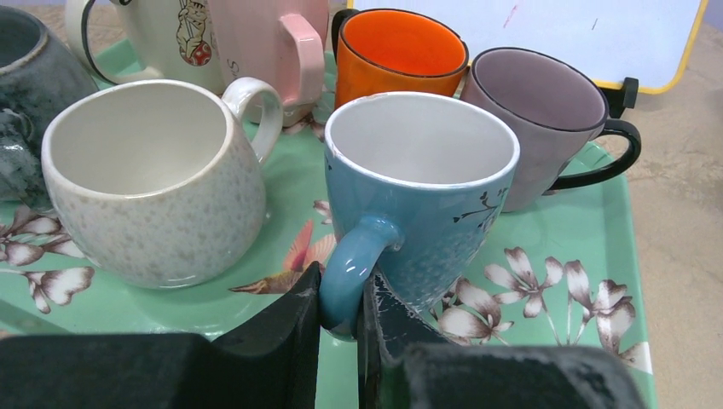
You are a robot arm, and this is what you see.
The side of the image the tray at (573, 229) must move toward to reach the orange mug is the left.
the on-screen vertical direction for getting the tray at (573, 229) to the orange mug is up
